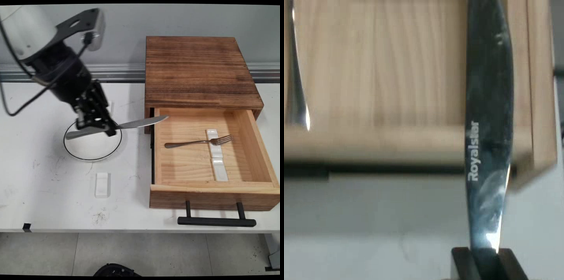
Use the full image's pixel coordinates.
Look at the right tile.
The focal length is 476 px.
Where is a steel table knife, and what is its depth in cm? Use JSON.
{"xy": [487, 134], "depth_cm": 17.4}
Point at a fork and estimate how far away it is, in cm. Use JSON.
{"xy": [297, 88], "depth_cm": 44.1}
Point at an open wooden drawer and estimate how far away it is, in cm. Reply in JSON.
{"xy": [348, 145], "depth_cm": 35.5}
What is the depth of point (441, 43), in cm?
46.2
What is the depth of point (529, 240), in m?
0.428
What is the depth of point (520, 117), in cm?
34.9
